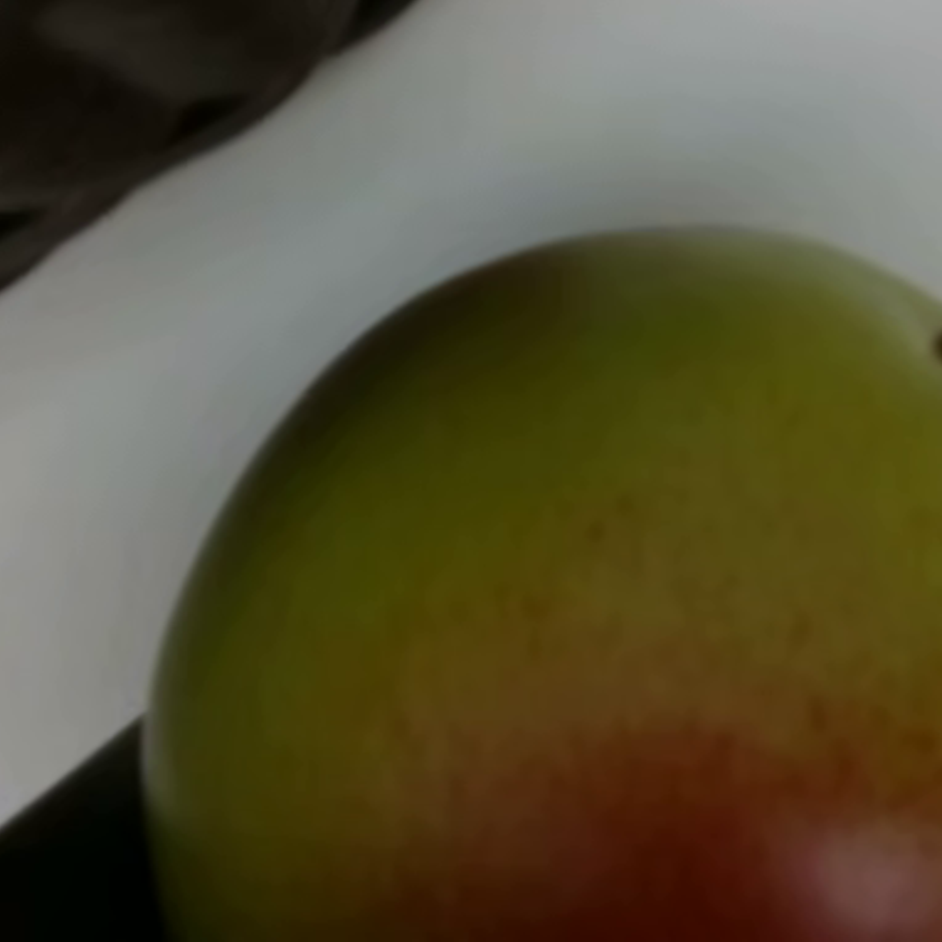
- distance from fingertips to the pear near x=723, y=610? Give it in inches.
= 2.0
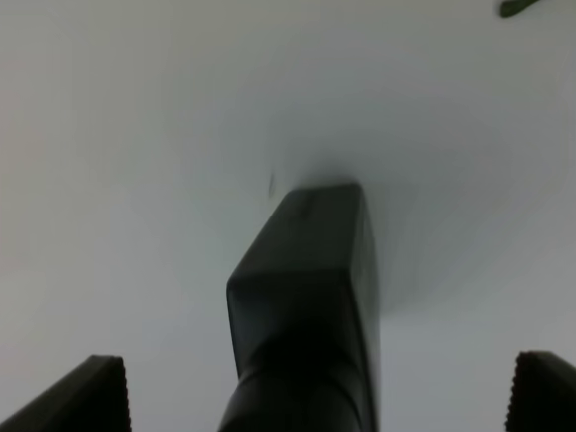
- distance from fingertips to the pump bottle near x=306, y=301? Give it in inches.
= 1.0
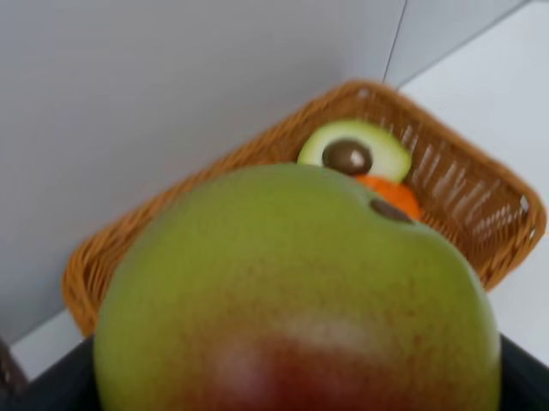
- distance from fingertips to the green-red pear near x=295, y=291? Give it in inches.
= 2.0
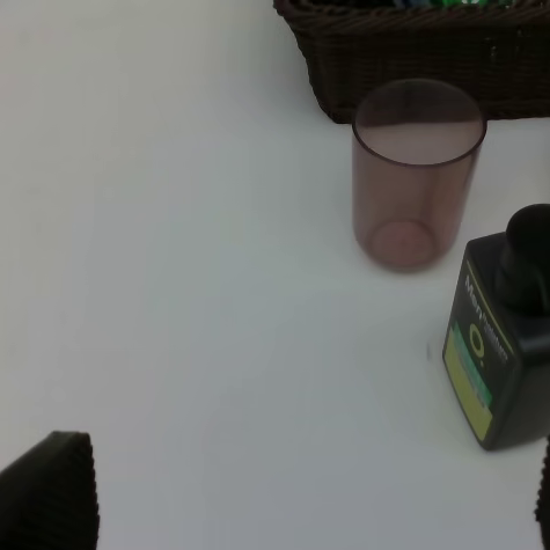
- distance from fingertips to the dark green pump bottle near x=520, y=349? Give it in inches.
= 6.5
